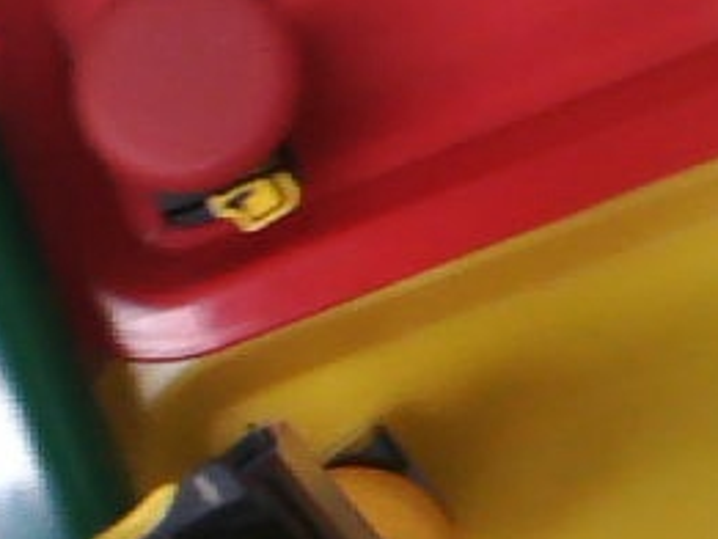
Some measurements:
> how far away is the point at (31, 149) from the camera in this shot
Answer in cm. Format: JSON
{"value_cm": 26.7}
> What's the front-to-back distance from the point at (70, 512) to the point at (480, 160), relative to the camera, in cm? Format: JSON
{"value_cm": 5.6}
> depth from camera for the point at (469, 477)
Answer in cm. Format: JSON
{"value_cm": 30.1}
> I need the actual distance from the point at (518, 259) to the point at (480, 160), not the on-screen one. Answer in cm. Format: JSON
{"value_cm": 2.8}
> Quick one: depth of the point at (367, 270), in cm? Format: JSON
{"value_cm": 27.2}
